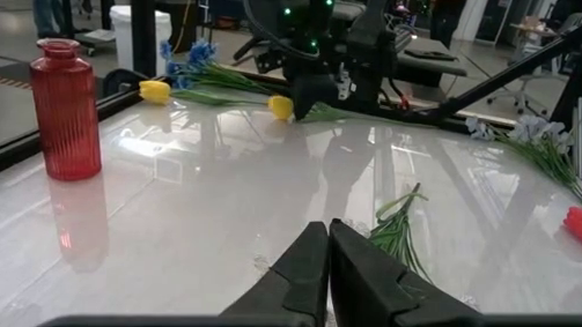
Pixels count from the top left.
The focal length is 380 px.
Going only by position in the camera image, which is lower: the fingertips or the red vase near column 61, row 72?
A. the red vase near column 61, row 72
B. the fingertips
B. the fingertips
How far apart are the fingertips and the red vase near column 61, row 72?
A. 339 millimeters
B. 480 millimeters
A. 339 millimeters
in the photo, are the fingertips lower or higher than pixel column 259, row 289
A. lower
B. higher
B. higher
